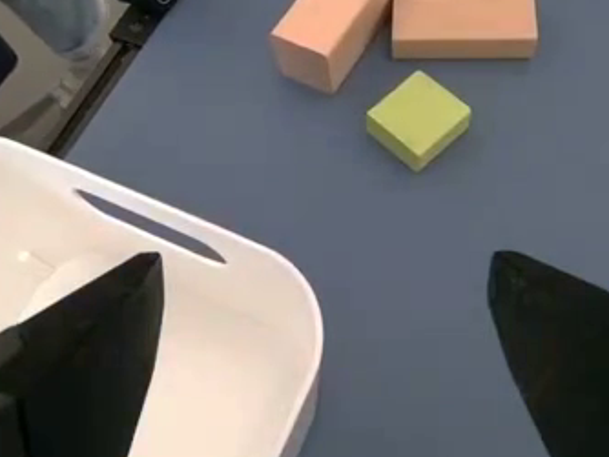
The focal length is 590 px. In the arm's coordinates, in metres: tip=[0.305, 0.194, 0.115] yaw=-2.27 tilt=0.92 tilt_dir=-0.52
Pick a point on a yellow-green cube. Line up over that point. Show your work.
Yellow-green cube: pixel (418, 119)
Going straight down, the gripper lands at: (372, 391)
Gap right in the picture ≈ 0.028 m
Gap up in the picture ≈ 0.100 m
Picture right, in the arm's axes = (cos(yaw), sin(yaw)) = (cos(-2.27), sin(-2.27)) = (-0.644, -0.765)
Picture up, in the arm's axes = (-sin(yaw), cos(yaw)) = (0.765, -0.644)
Move = gap right × picture right + gap up × picture up = 0.028 × (-0.644, -0.765) + 0.100 × (0.765, -0.644) = (0.058, -0.086) m
New position = tip + move = (0.305, 0.194) + (0.058, -0.086) = (0.363, 0.108) m
Length of the move = √(0.058² + (-0.086)²) = 0.104 m
Lined up before the move (within 0.02 m)? 0.104 ≥ 0.02, so no
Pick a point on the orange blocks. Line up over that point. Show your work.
Orange blocks: pixel (405, 11)
Going straight down, the gripper lands at: (372, 391)
Gap right in the picture ≈ 0.030 m
Gap up in the picture ≈ 0.155 m
Picture right, in the arm's axes = (cos(yaw), sin(yaw)) = (cos(-2.27), sin(-2.27)) = (-0.644, -0.765)
Picture up, in the arm's axes = (-sin(yaw), cos(yaw)) = (0.765, -0.644)
Move = gap right × picture right + gap up × picture up = 0.030 × (-0.644, -0.765) + 0.155 × (0.765, -0.644) = (0.099, -0.123) m
New position = tip + move = (0.305, 0.194) + (0.099, -0.123) = (0.404, 0.071) m
Length of the move = √(0.099² + (-0.123)²) = 0.158 m
Lined up before the move (within 0.02 m)? 0.158 ≥ 0.02, so no
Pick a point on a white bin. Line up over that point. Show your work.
White bin: pixel (210, 332)
Going straight down, the gripper lands at: (372, 391)
Gap right in the picture ≈ -0.058 m
Gap up in the picture ≈ 0.023 m
Picture right, in the arm's axes = (cos(yaw), sin(yaw)) = (cos(-2.27), sin(-2.27)) = (-0.644, -0.765)
Picture up, in the arm's axes = (-sin(yaw), cos(yaw)) = (0.765, -0.644)
Move = gap right × picture right + gap up × picture up = -0.058 × (-0.644, -0.765) + 0.023 × (0.765, -0.644) = (0.055, 0.030) m
New position = tip + move = (0.305, 0.194) + (0.055, 0.030) = (0.360, 0.224) m
Length of the move = √(0.055² + 0.030²) = 0.063 m
Lined up before the move (within 0.02 m)? 0.063 ≥ 0.02, so no
